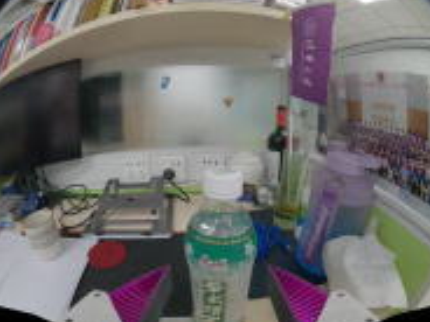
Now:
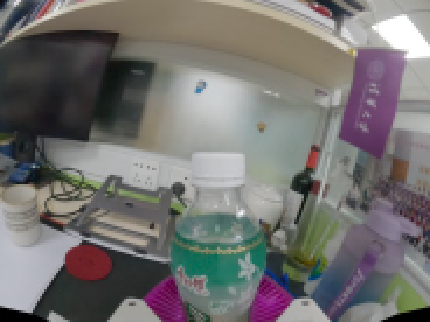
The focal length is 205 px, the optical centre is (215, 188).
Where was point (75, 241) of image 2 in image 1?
[93, 241]
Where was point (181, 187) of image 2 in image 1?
[171, 173]
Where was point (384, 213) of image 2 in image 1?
[339, 152]
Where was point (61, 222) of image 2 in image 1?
[78, 231]
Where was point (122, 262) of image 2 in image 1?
[135, 246]
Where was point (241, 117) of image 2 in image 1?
[208, 98]
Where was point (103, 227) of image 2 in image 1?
[113, 223]
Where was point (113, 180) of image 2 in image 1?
[112, 183]
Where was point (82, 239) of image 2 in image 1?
[98, 238]
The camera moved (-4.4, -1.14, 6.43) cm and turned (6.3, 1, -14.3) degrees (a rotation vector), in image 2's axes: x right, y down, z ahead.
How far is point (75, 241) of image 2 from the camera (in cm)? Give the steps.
Same point in image 1: (93, 241)
Lens distortion: too large to triangulate
Depth by eye ≈ 30.3 cm
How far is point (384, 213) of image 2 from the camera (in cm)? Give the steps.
Same point in image 1: (339, 152)
Lens distortion: too large to triangulate
Depth by eye ≈ 19.7 cm
